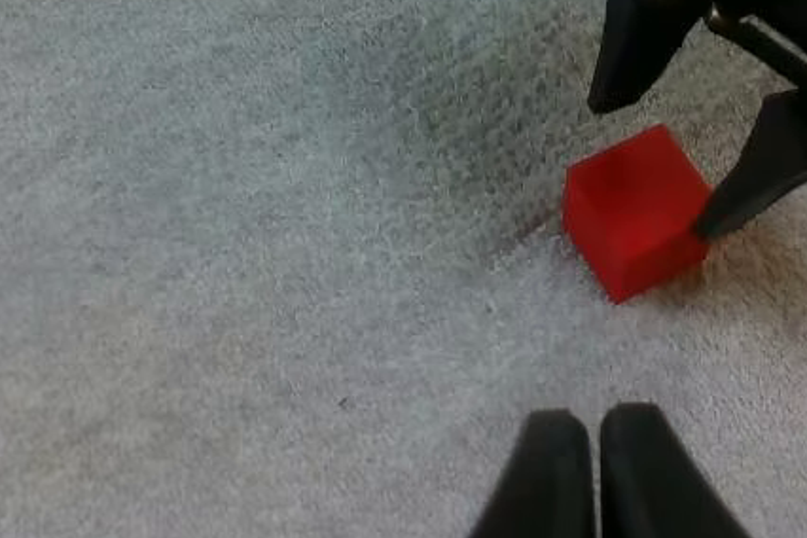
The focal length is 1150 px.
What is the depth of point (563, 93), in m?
0.457
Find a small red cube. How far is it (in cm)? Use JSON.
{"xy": [635, 197], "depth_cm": 39.0}
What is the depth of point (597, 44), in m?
0.469
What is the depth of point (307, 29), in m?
0.469
